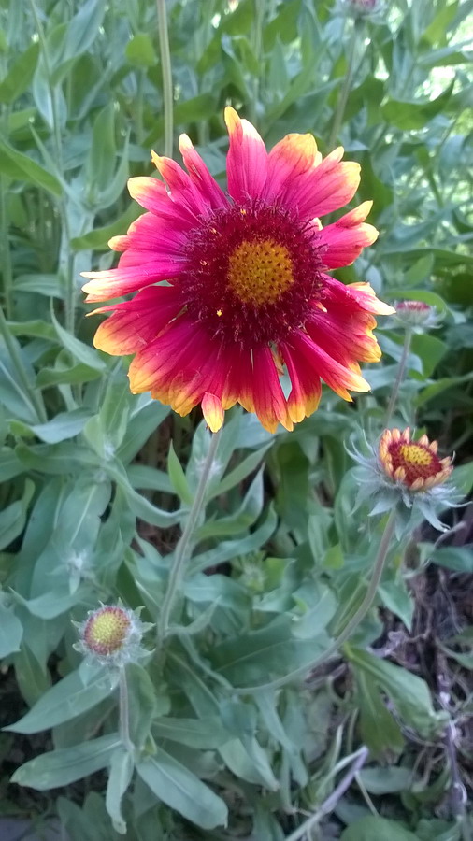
The distance from the camera to the flower stem seen at (186, 541) comes out to 26.5cm.
Looking at the orange flower center seen at (251, 273) and the green leaf seen at (265, 654), the one further back is the green leaf.
The camera depth at the spent flower head seen at (407, 476) is 24.8cm.
In this image, the depth of the flower petal seen at (128, 278) is roughly 21.7cm.
When pixel (145, 536) and pixel (150, 295) are compared by camera distance, the farther is pixel (145, 536).
